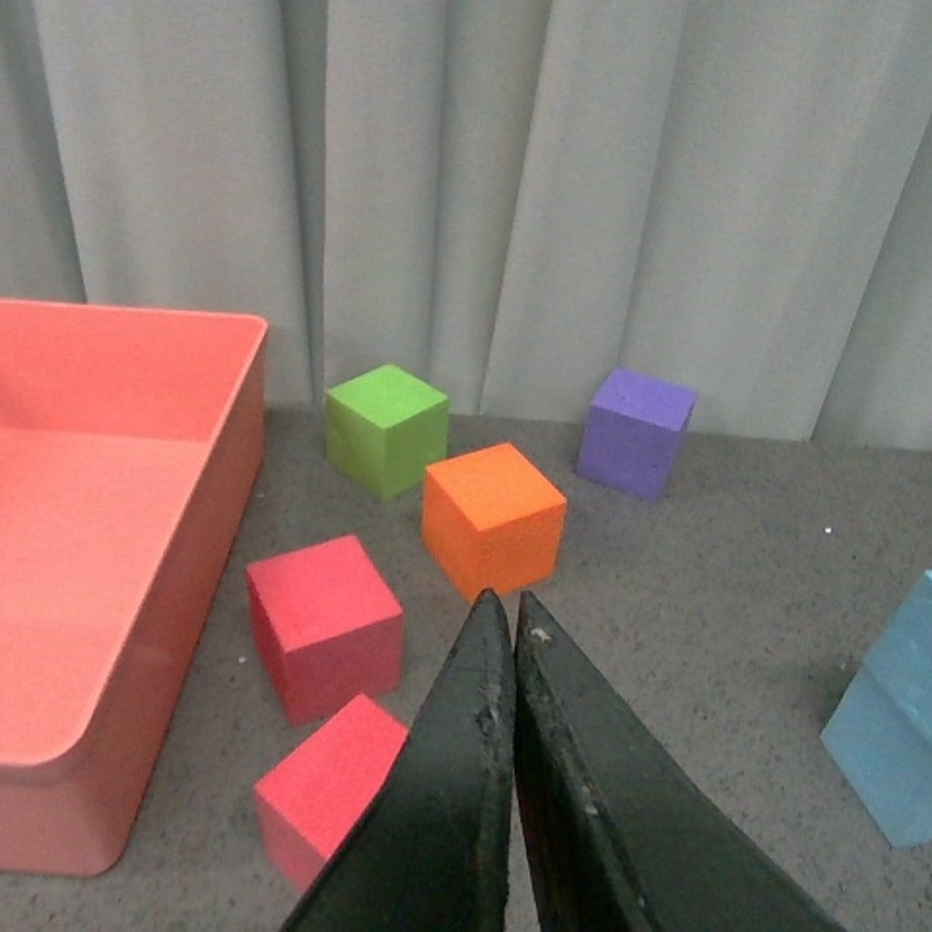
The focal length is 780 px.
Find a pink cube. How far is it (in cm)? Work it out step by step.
Pixel: (311, 800)
Opposite edges: (268, 854), (379, 706)
Size in the image = √((379 - 268)² + (854 - 706)²) = 185 px
True size ≈ 7.3 cm
Distance = focal length × true size / size in the image = 780 × 7.3 / 185 = 30.8 cm
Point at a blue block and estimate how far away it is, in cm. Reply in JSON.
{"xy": [919, 800], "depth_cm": 32.7}
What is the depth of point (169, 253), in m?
0.555
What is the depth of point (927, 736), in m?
0.316
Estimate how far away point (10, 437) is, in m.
0.562
